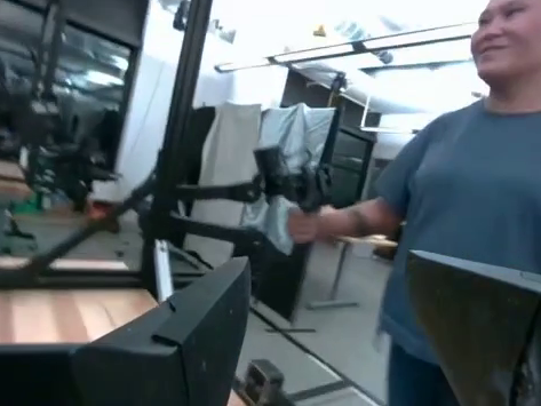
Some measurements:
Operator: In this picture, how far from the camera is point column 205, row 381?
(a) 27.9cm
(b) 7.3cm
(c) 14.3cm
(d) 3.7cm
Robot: (b)
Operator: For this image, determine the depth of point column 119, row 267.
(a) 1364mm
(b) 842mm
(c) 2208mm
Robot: (b)
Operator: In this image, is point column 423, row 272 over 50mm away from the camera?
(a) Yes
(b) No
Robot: (a)
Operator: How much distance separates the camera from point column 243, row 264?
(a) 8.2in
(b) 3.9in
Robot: (b)
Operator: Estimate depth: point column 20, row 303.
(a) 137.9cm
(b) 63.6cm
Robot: (b)
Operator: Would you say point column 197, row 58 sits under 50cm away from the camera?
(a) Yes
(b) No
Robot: (b)
